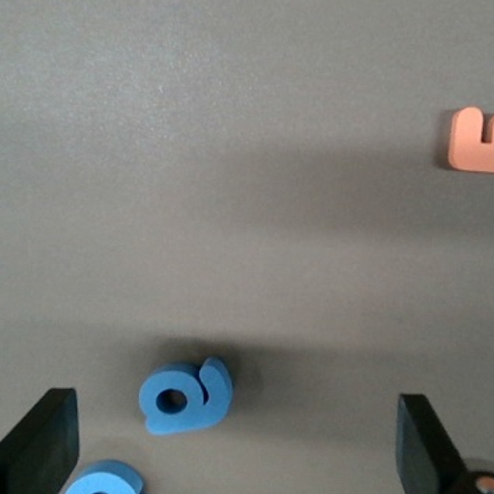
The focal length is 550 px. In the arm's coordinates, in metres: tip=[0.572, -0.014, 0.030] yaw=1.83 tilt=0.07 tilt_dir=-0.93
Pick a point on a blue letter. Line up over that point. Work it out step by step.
Blue letter: at (184, 393)
Spot straight below the gripper: (250, 371)
Offset right in the picture ≈ -0.023 m
Offset up in the picture ≈ -0.005 m
Picture right, in the arm's axes = (cos(yaw), sin(yaw)) = (cos(1.83), sin(1.83)) = (-0.256, 0.967)
Picture up, in the arm's axes = (-sin(yaw), cos(yaw)) = (-0.967, -0.256)
Move = offset right * picture right + offset up * picture up = -0.023 * (-0.256, 0.967) + (-0.005) * (-0.967, -0.256) = (0.011, -0.021) m
New position = tip + move = (0.572, -0.014) + (0.011, -0.021) = (0.583, -0.035) m
Length of the move = sqrt(0.011^2 + (-0.021)^2) = 0.024 m
Lined up to begin with (within 0.02 m)? 0.024 >= 0.02, so no
